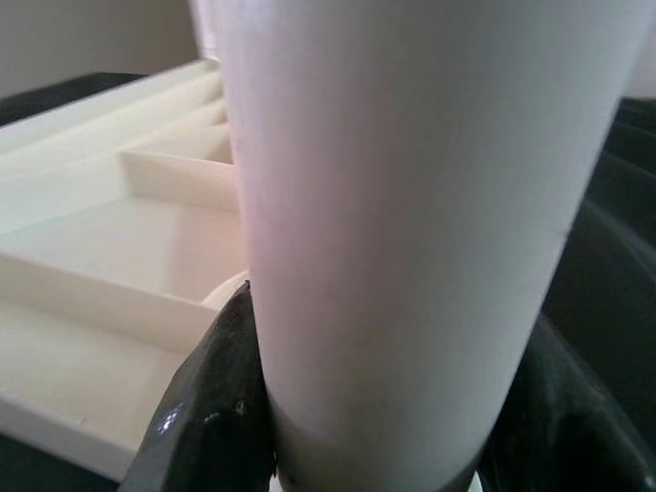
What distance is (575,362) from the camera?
0.196 ft

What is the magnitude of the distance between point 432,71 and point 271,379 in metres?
0.05

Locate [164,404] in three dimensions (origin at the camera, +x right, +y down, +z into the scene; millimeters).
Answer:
(-23, 23, 59)

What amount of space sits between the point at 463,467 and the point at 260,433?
31mm

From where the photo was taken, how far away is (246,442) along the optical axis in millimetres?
60

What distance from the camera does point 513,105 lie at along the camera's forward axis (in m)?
0.04

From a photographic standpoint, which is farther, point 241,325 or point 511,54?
point 241,325

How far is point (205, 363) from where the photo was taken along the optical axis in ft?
0.20

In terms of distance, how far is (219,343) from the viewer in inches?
2.52

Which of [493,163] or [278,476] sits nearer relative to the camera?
[493,163]

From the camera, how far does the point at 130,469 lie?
0.06 metres

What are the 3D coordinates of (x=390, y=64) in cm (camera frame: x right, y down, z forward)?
(0.6, -1.8, 4.3)

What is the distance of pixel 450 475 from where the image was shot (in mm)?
61

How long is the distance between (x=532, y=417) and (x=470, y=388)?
0.01 m

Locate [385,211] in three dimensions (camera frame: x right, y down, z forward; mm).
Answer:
(7, -4, 51)

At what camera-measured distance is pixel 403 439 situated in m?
0.06

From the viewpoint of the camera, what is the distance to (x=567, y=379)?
0.06 metres
